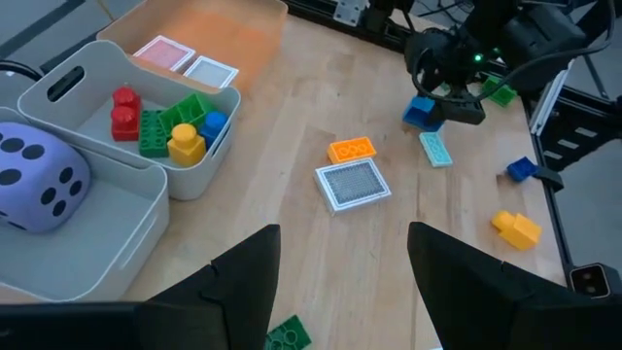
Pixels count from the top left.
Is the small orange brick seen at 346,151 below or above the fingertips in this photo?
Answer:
Above.
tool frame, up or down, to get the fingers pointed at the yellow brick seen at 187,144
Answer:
down
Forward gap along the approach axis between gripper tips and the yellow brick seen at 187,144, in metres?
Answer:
0.259
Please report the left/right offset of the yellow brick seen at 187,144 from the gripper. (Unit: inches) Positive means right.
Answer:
-6.2
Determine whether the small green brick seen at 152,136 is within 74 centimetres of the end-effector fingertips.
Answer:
Yep.
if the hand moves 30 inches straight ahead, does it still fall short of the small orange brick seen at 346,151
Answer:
Nope.
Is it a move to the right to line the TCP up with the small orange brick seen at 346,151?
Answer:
Yep.
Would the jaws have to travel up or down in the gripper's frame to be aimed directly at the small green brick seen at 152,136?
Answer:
down
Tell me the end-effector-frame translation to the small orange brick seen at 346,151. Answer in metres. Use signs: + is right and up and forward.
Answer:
0.036, -0.063, 0.344
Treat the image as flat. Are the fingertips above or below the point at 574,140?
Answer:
Below.
